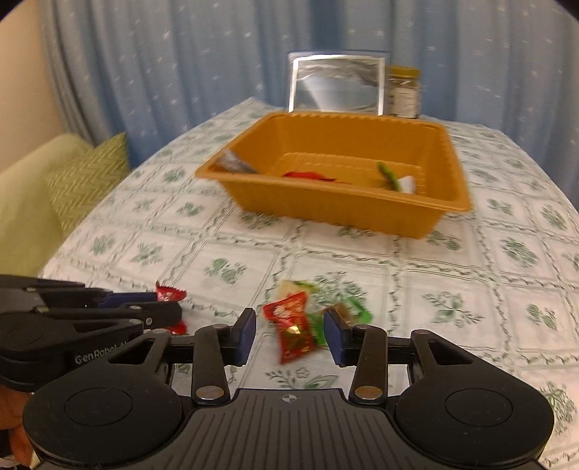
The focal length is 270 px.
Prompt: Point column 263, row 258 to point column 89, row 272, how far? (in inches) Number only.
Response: 8.5

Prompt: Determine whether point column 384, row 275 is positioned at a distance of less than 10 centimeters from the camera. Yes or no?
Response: no

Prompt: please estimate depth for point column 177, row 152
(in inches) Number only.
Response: 19.5

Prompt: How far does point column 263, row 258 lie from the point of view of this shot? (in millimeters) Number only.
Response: 251

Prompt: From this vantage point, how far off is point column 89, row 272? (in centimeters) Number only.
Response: 25.9

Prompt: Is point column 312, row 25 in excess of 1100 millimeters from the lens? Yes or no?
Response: no

